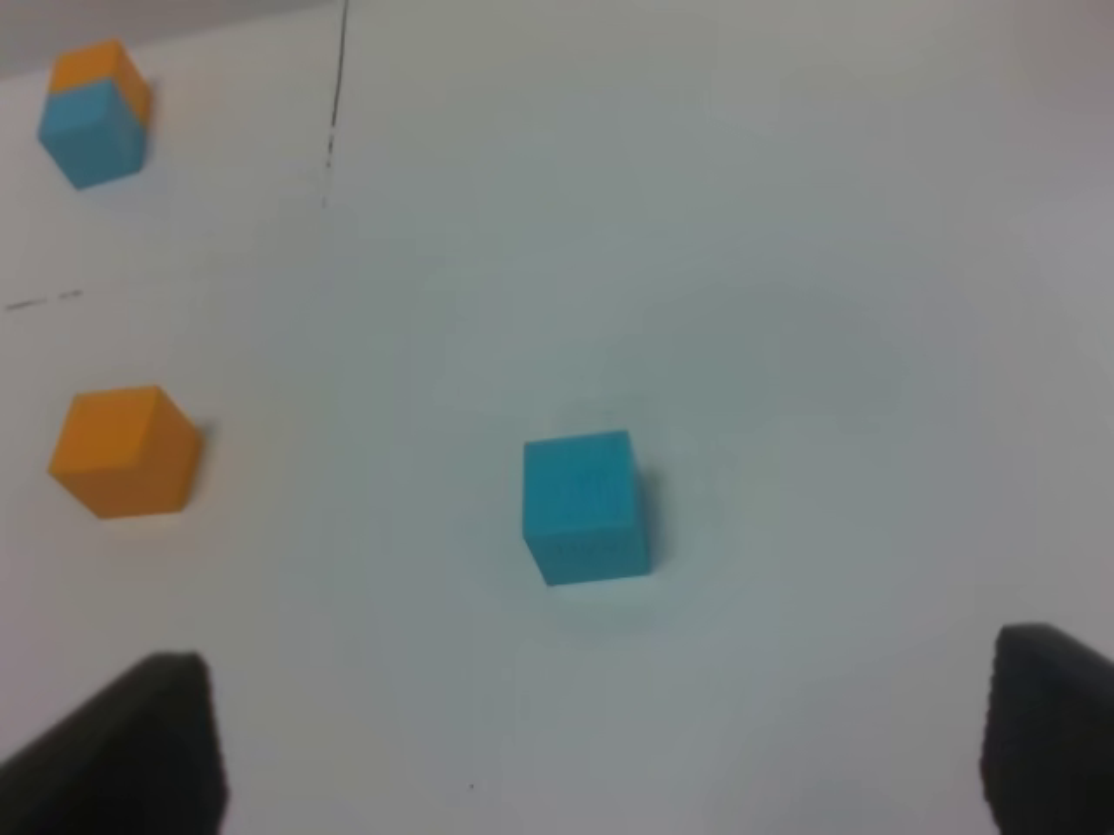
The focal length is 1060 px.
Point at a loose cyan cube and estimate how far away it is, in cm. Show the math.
Pixel: (587, 505)
Opposite edges: (574, 437), (592, 579)
Size in pixels = sqrt((592 - 574)^2 + (579 - 437)^2) = 143 px
True size: about 5.4 cm
Depth = focal length * true size / size in pixels = 1060 * 5.4 / 143 = 40.0 cm
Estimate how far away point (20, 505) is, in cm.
46.6
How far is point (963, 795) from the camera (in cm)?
33.3
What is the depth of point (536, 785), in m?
0.360
